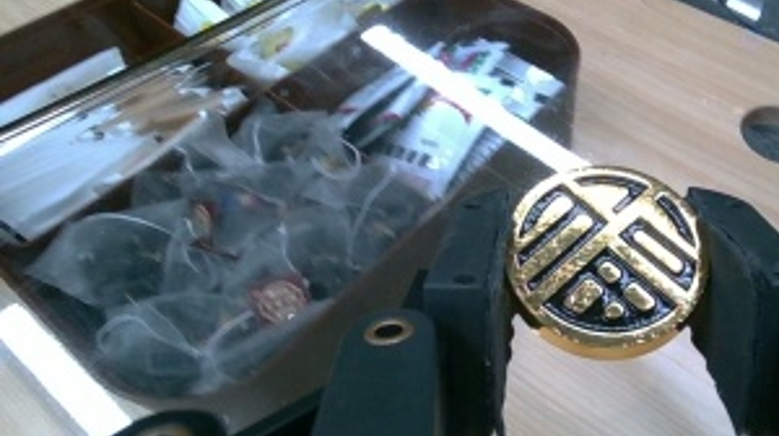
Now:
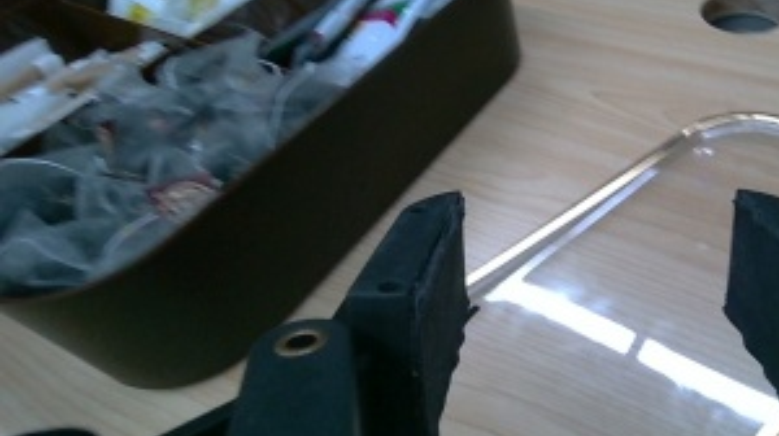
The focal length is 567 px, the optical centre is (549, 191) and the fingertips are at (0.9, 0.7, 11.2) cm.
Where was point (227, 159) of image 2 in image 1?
[312, 253]
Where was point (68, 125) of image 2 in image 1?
[157, 176]
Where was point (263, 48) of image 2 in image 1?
[343, 122]
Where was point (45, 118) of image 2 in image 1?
[135, 164]
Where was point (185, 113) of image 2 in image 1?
[278, 204]
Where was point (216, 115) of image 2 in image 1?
[303, 202]
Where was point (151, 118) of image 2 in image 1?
[242, 193]
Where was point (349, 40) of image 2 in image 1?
[421, 116]
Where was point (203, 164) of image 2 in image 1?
[292, 259]
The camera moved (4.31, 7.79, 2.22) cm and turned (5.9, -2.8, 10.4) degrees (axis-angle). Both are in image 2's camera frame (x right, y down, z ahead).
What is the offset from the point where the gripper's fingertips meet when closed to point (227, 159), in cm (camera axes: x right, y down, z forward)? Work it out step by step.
In image 1: (312, 253)
Lens distortion: small
Corrected for the turn = (312, 253) rotated by (-5.9, 2.8, -10.4) degrees = (360, 351)
Parallax in y = 351 - 159 = 192 px
Pixels from centre = 351 - 191 = 160 px
Depth = (focal length * move down - pixels from centre * move ahead) / parallax = (567 * 7.79 - 160 * 2.22) / 192 = (4416.93 - 355.2) / 192 = 4061.73 / 192 = 21.2 cm
Right of the camera = (x - centre x) * depth / focal length = (227 - 549) * 21.2 / 567 = -12.0 cm
Down from the camera = (y - centre y) * depth / focal length = (159 - 191) * 21.2 / 567 = -1.2 cm
Offset = (right, down, depth) - fingertips = (-12.0, -1.2, 21.2) - (0.9, 0.7, 11.2) = (-12.9, -1.9, 10.0) cm
Between the fingers? no
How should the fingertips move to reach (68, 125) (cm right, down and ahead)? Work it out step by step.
In image 1: (157, 176)
Lens distortion: small
Corrected for the turn = (157, 176) rotated by (-5.9, 2.8, -10.4) degrees = (202, 301)
Parallax in y = 301 - 125 = 176 px
Pixels from centre = 301 - 191 = 110 px
Depth = (focal length * move down - pixels from centre * move ahead) / parallax = (567 * 7.79 - 110 * 2.22) / 176 = (4416.93 - 244.2) / 176 = 4172.73 / 176 = 23.7 cm
Right of the camera ~ -20.3 cm
Down from the camera ~ -2.8 cm
Offset = (right, down, depth) - fingertips = (-20.3, -2.8, 23.7) - (0.9, 0.7, 11.2) = (-21.2, -3.5, 12.5) cm
Between the fingers? no
